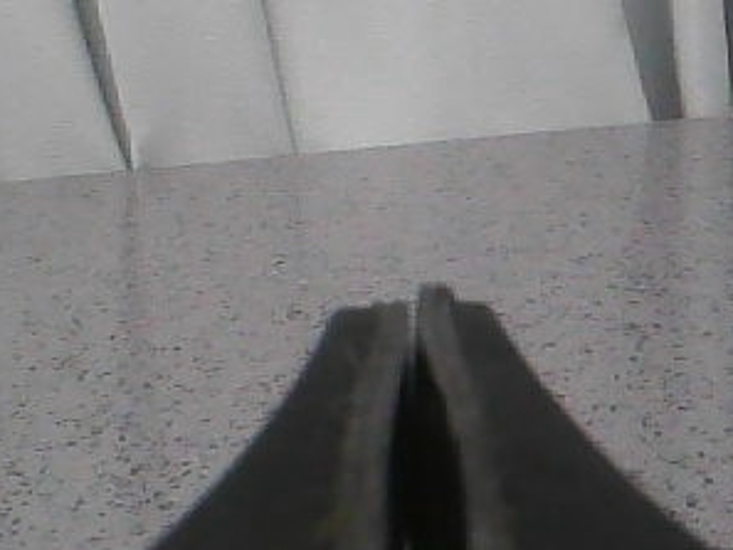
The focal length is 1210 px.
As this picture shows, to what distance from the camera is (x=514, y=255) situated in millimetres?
480

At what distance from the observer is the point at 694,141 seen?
588mm

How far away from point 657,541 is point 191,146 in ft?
1.928

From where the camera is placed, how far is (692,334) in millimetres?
396

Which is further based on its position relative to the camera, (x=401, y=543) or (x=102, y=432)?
(x=102, y=432)

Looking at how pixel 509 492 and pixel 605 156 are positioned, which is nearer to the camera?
pixel 509 492

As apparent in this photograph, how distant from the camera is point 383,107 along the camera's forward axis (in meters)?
0.639

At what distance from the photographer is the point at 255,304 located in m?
0.464

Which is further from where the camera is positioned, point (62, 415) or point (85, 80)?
point (85, 80)

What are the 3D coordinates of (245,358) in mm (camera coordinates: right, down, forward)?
(-41, 28, 422)

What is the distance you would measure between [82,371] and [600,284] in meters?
0.185

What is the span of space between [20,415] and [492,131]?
318 mm

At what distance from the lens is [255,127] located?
2.103 feet

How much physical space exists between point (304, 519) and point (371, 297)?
379 millimetres

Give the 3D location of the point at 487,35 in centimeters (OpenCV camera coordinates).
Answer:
(6.3, -12.4, 61.7)

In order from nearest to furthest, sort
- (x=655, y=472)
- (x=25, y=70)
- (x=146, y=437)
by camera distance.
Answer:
(x=655, y=472) < (x=146, y=437) < (x=25, y=70)

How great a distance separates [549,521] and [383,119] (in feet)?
1.877

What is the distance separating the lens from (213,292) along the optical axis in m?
0.482

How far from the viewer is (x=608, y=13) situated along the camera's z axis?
2.016 feet

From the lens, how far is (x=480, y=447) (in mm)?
90

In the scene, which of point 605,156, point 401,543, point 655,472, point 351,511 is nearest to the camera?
point 351,511

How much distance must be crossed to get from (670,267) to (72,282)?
0.240m

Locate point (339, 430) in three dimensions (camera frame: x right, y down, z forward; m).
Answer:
(-0.002, 0.011, 0.093)
